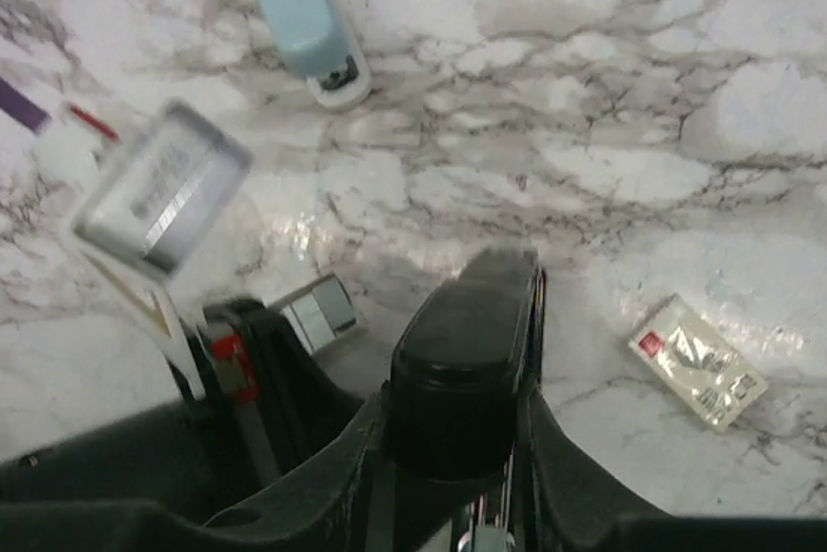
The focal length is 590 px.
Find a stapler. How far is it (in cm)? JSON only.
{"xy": [319, 50], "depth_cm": 23.7}
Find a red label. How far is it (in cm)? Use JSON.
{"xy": [651, 344], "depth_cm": 24.9}
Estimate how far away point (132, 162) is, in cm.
13.9
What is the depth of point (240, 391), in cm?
16.1
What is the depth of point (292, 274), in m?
0.28
